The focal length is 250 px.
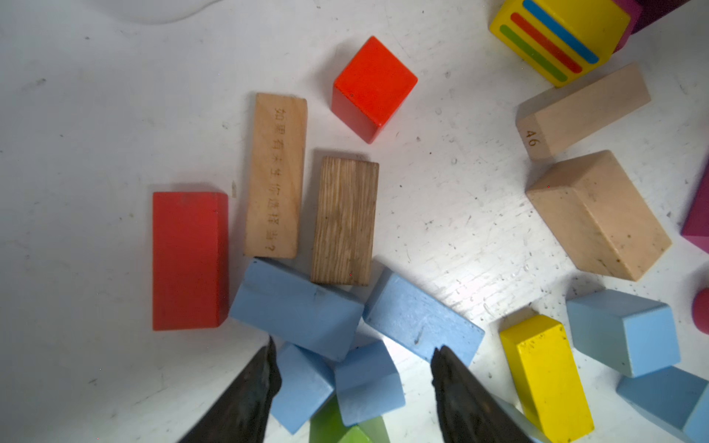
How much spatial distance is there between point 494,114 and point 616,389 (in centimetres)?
18.1

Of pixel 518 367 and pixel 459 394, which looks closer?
pixel 459 394

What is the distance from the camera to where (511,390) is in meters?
0.149

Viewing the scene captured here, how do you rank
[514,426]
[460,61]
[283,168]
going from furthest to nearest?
[460,61] → [283,168] → [514,426]

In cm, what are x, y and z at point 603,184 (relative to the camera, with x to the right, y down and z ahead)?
(12.7, -1.5, 12.5)

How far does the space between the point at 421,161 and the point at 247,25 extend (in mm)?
119

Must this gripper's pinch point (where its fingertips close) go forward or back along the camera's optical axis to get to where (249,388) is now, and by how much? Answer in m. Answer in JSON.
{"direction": "back", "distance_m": 0.023}

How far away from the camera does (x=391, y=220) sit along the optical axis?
14.3 cm

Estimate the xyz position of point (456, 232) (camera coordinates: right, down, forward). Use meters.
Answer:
(0.061, 0.009, 0.147)

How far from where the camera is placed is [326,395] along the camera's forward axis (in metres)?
0.122

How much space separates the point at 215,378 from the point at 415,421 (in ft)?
0.371

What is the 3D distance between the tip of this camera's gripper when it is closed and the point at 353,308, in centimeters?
3.1

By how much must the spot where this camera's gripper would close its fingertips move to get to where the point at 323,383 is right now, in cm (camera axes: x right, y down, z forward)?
(-1.4, 2.6, 2.7)

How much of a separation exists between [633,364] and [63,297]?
28.7 cm

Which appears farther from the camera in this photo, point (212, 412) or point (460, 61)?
point (460, 61)

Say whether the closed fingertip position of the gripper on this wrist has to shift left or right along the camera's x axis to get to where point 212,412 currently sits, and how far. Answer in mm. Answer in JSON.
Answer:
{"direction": "left", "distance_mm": 36}

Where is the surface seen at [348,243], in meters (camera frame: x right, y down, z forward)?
(-0.002, 0.013, 0.125)

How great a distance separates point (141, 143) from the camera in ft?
0.421

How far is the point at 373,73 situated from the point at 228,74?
0.261 feet

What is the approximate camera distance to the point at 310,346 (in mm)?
123

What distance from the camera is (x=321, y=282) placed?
0.125m

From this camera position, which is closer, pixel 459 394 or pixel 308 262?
pixel 459 394

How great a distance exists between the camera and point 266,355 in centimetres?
8.7

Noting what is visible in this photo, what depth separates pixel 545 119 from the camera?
139mm

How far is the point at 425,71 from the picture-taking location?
147mm

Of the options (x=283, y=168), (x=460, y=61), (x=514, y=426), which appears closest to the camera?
(x=514, y=426)

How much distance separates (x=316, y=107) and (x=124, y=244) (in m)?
0.119
